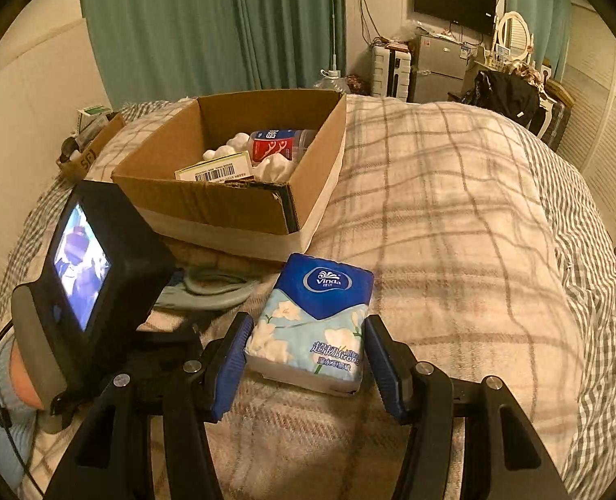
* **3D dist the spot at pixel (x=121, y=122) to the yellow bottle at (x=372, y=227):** can't see any yellow bottle
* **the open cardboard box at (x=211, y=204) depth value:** 0.180 meters
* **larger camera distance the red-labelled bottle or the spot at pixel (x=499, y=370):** the red-labelled bottle
